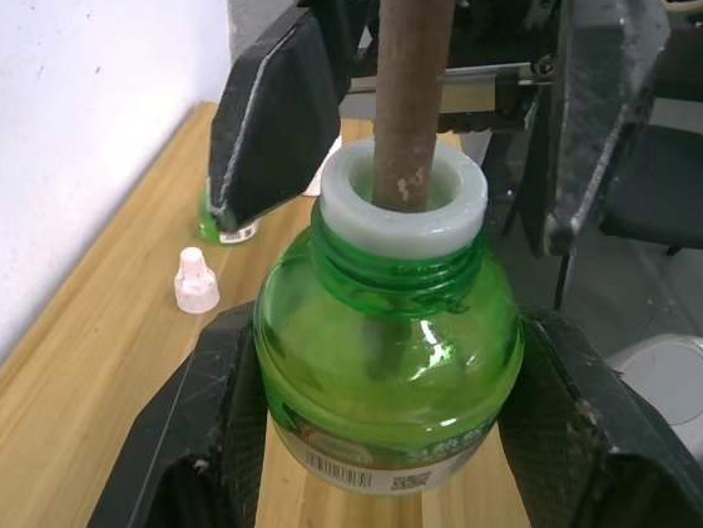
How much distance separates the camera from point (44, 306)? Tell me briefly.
Depth: 31.5 cm.
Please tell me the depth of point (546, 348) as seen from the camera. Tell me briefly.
Somewhere near 7.1 cm.
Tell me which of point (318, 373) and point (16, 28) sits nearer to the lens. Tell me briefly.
Point (318, 373) is closer to the camera.
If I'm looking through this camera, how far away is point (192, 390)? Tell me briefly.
Its depth is about 6.5 cm.
